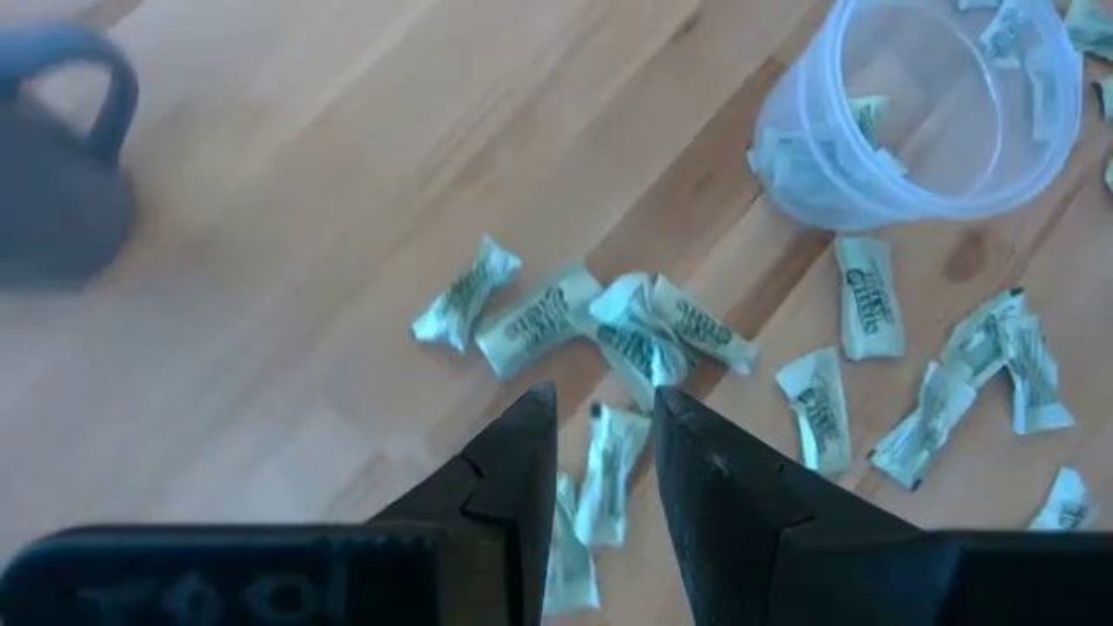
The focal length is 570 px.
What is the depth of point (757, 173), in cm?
28.2
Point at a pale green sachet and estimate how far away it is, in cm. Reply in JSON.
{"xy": [442, 327], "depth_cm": 24.5}
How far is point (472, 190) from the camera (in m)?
0.261
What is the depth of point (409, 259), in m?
0.254
